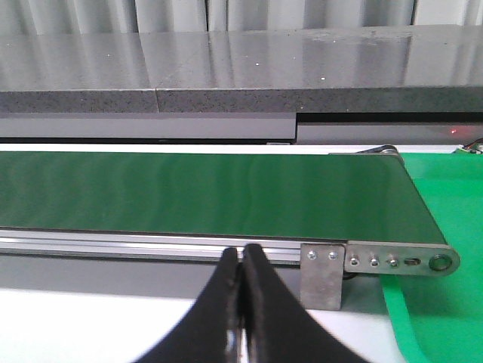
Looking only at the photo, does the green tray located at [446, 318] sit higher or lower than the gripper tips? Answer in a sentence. The green tray located at [446, 318] is lower in the photo.
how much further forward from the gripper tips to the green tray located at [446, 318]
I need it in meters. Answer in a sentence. Along the gripper's pointing direction, the green tray located at [446, 318] lies ahead of the fingertips by 0.145 metres.
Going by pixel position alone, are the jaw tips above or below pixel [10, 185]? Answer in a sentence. In the photo, the jaw tips are below pixel [10, 185].
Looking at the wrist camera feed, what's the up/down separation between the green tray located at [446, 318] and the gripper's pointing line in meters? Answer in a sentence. The up/down offset of the green tray located at [446, 318] from the tool axis, in the gripper's own frame, is 0.144 metres down.
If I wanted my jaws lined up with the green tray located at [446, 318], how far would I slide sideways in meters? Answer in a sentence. The lateral move that lines the hand up with the green tray located at [446, 318] is 0.163 metres right.
